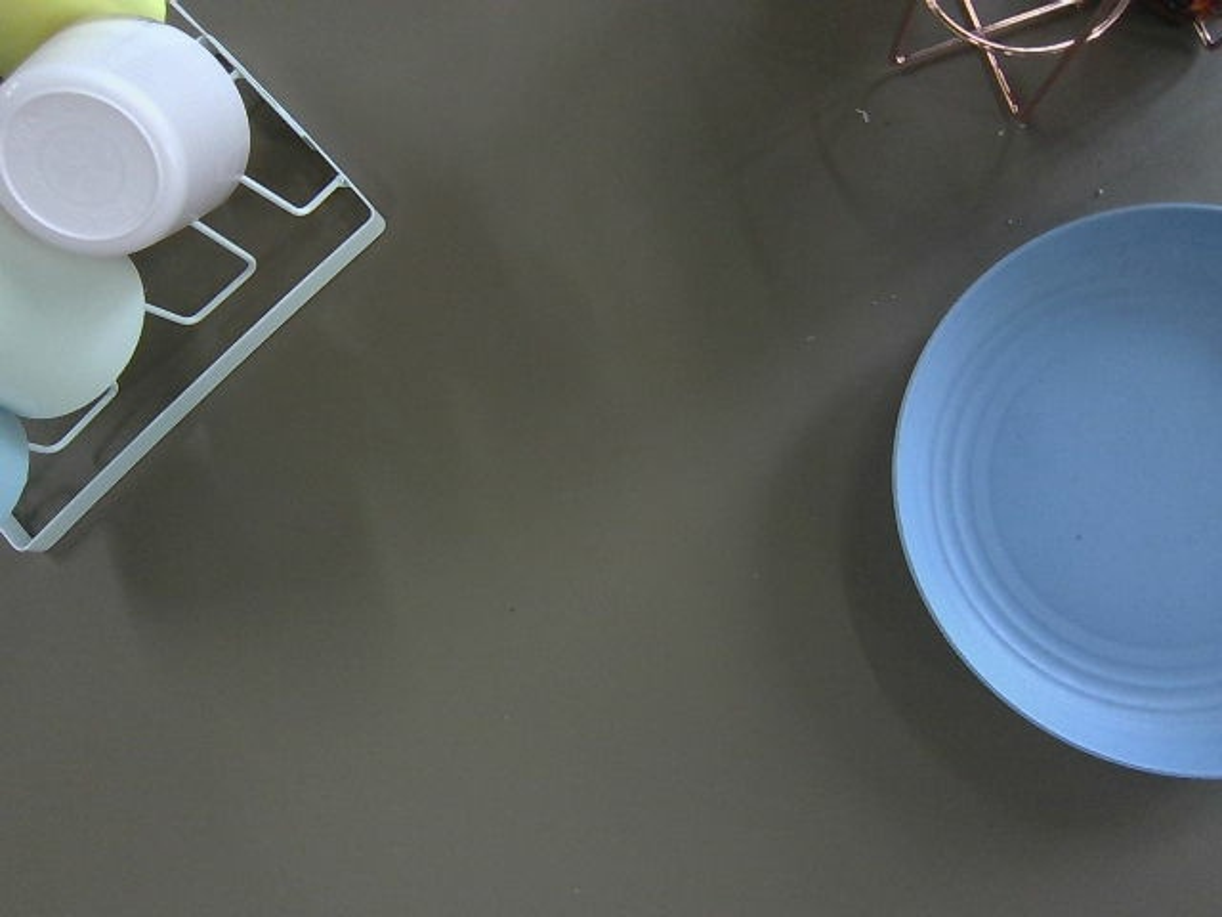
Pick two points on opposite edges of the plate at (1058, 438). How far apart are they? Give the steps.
Actual span ≈ 20.2 cm
Edges: (1057, 228), (1057, 736)
Span in the image = 736 − 228 = 508 px
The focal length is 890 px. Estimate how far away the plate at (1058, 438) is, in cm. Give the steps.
Distance from the camera = focal length × actual span / span in the image = 890 × 20.2 / 508 = 35.4 cm
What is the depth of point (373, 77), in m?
0.426
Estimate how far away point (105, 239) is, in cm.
27.7
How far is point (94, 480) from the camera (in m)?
0.416
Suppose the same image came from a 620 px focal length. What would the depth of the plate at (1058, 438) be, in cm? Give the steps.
Distance from the camera = focal length × actual span / span in the image = 620 × 20.2 / 508 = 24.7 cm
